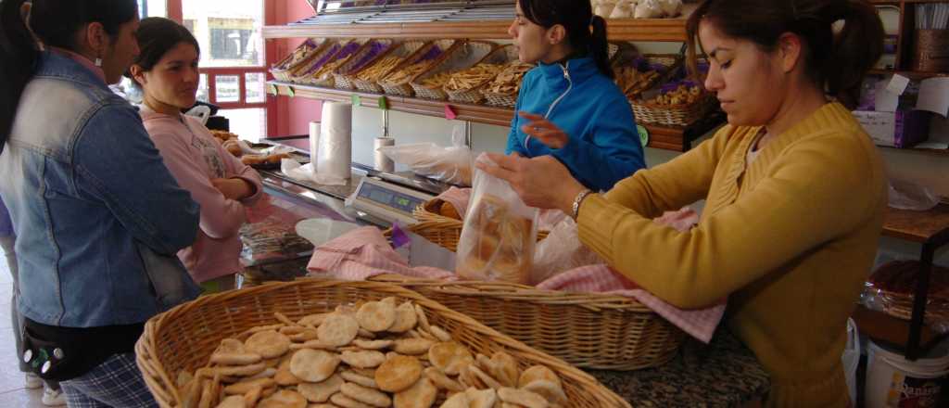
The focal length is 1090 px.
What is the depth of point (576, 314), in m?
1.652
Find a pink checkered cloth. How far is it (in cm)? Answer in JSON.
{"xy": [588, 278], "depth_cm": 170.4}
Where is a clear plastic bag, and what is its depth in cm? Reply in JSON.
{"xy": [497, 233], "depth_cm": 182.7}
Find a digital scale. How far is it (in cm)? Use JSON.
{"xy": [387, 200], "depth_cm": 300.2}
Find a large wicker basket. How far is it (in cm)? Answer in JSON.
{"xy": [552, 315], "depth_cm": 166.2}
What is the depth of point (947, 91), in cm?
310.9
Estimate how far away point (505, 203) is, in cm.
183.3
